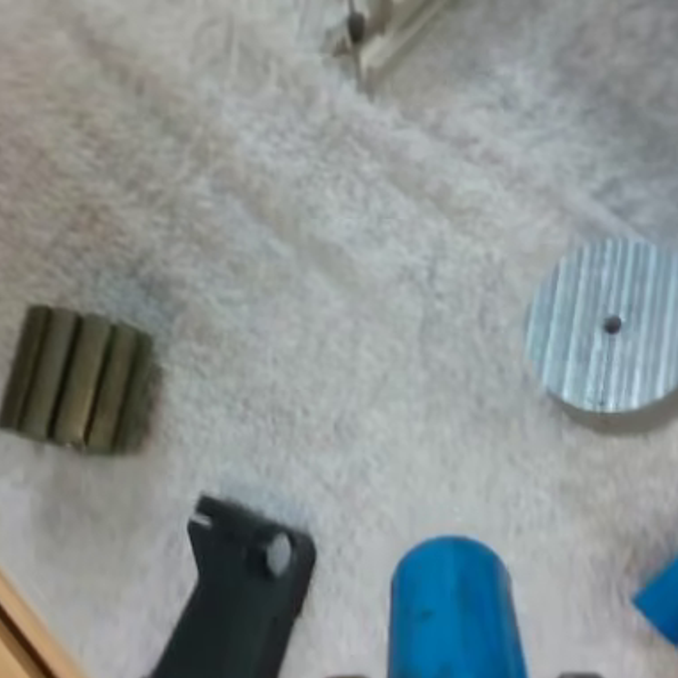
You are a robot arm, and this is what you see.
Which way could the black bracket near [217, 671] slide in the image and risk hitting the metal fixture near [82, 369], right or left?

Left.

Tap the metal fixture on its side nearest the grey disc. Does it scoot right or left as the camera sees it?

Left.

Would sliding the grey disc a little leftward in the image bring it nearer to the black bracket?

Yes.

